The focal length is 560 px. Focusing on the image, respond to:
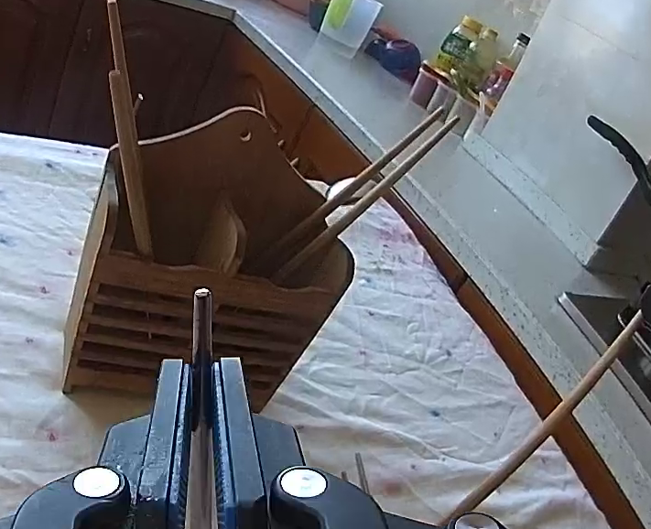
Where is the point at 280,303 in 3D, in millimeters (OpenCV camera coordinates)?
(-25, 22, 323)

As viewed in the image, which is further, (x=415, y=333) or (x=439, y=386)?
(x=415, y=333)

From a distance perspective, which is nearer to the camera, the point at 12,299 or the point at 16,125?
the point at 12,299

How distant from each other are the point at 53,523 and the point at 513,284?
0.648m

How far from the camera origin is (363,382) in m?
0.473

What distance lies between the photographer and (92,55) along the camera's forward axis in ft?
3.833

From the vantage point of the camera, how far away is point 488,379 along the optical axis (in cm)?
56.9

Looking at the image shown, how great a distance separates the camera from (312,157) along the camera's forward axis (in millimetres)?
974

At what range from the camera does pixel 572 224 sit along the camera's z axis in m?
0.905

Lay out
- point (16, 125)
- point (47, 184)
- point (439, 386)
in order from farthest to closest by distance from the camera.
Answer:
point (16, 125) > point (439, 386) > point (47, 184)

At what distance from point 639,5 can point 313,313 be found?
2.786 ft

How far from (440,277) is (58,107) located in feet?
3.322

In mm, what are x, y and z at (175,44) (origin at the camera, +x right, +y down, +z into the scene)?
(-343, -527, 1242)

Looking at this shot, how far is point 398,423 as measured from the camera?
0.453 metres

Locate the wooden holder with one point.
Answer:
(222, 291)

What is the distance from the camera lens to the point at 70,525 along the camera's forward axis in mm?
63

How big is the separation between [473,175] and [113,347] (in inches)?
31.34

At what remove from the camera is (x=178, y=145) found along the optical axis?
30.8cm
